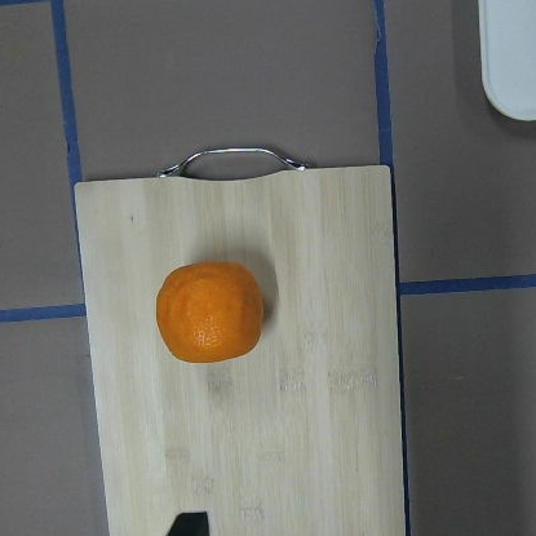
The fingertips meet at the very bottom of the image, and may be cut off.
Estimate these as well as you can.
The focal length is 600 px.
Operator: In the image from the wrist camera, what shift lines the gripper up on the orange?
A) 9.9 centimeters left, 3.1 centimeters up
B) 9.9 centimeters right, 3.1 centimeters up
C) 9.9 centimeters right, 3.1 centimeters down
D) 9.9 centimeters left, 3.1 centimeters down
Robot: A)
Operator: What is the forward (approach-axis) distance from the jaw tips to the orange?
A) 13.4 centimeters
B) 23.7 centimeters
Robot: B)
